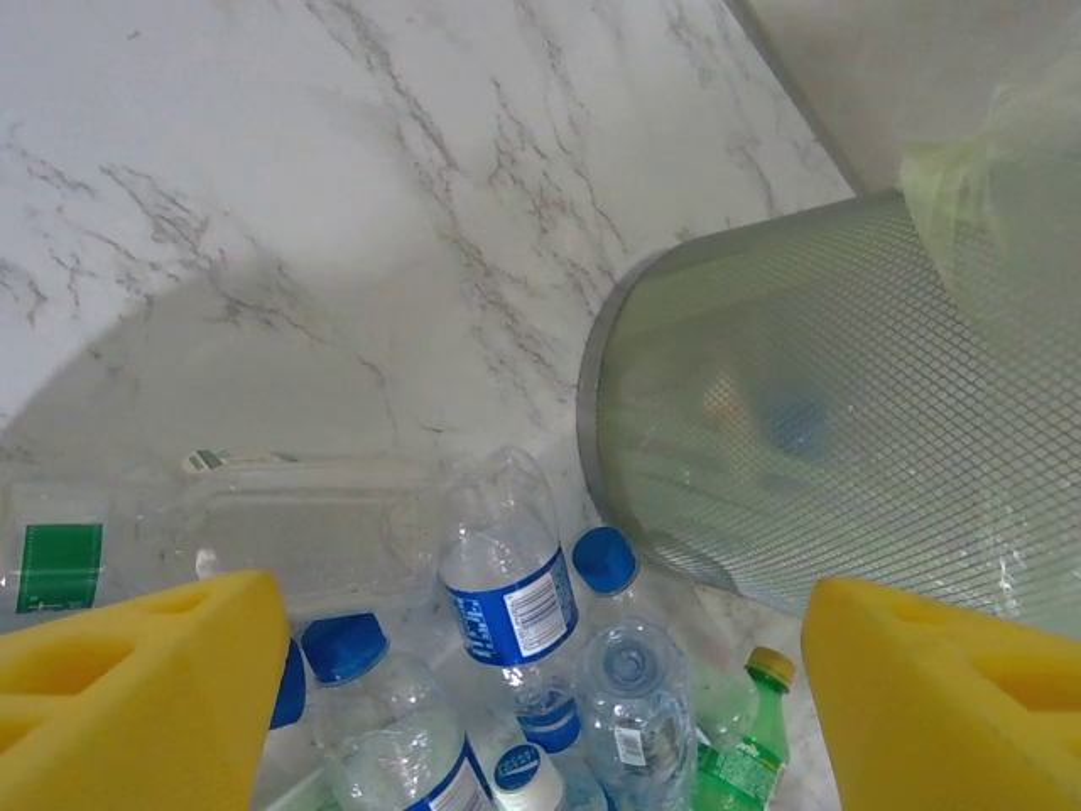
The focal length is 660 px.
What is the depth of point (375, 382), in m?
0.302
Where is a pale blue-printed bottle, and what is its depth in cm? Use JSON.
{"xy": [396, 747], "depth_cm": 26.5}
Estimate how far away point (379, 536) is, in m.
0.251
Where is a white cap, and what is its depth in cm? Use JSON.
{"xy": [527, 778], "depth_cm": 31.0}
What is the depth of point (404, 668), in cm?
28.1
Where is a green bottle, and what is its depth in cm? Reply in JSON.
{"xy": [737, 778], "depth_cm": 39.7}
